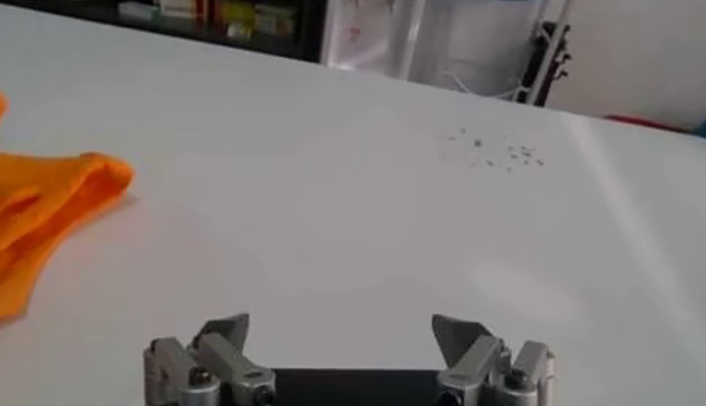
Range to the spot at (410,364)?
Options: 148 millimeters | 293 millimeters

293 millimeters

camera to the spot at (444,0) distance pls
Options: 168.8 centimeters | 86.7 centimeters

168.8 centimeters

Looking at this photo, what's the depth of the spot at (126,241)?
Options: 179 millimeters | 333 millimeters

333 millimeters

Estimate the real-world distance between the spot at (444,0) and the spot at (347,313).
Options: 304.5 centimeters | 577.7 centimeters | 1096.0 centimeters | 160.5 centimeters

160.5 centimeters

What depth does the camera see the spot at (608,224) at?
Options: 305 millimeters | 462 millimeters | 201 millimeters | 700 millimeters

462 millimeters

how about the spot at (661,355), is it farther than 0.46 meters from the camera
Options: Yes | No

No

